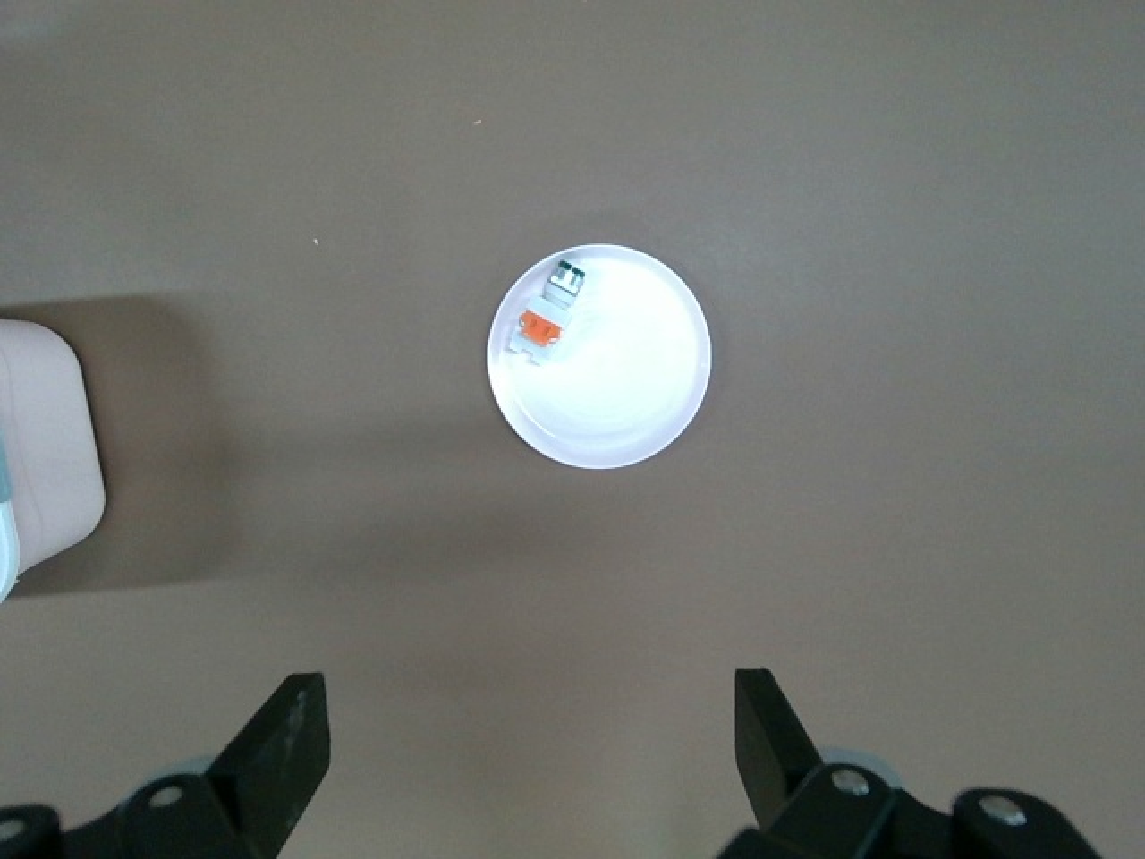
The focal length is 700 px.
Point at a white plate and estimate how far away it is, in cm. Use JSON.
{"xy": [618, 392], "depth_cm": 59.0}
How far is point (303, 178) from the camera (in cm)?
57.4
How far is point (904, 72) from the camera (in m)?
0.55
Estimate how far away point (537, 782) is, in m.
0.64
